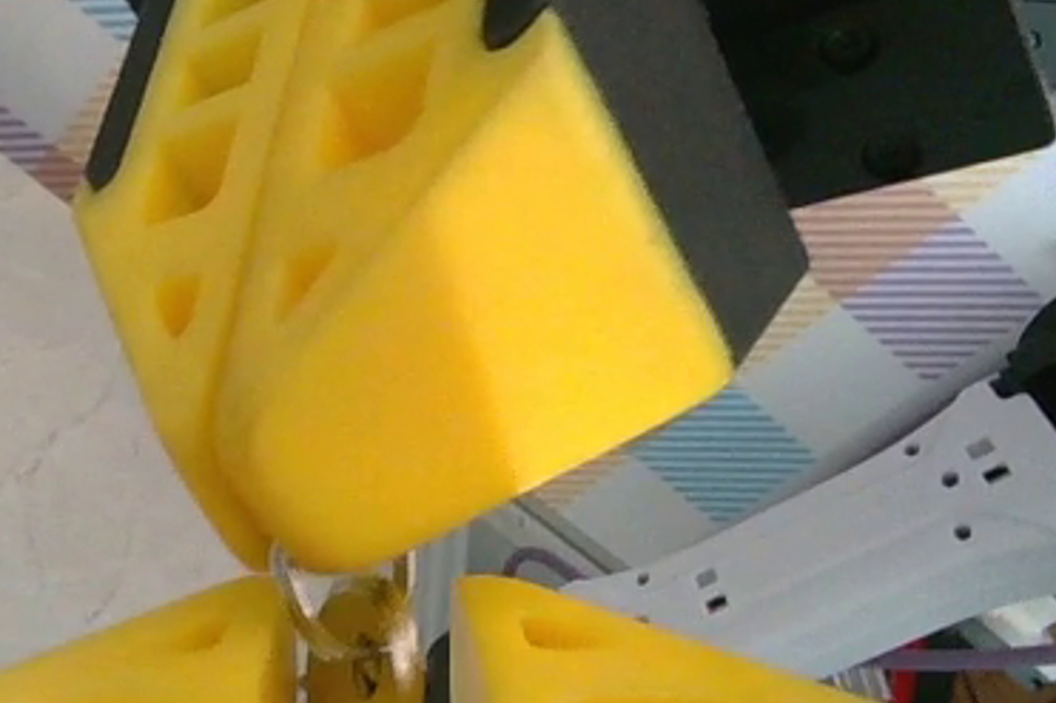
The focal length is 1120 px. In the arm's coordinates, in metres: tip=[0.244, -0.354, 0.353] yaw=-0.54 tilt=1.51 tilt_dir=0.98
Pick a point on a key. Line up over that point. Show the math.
Key: at (360, 658)
Spot straight below the gripper: (374, 634)
Error right in the picture ≈ -0.005 m
Error up in the picture ≈ -0.009 m
Picture right, in the arm's axes = (cos(yaw), sin(yaw)) = (cos(-0.54), sin(-0.54)) = (0.858, -0.514)
Picture up, in the arm's axes = (-sin(yaw), cos(yaw)) = (0.514, 0.858)
Move = error right × picture right + error up × picture up = -0.005 × (0.858, -0.514) + (-0.009) × (0.514, 0.858) = (-0.009, -0.005) m
Goal = tip + move = (0.244, -0.354) + (-0.009, -0.005) = (0.235, -0.359) m
Length of the move = √((-0.009)² + (-0.005)²) = 0.010 m
Already lined up (within 0.02 m)? 0.010 < 0.02, so yes
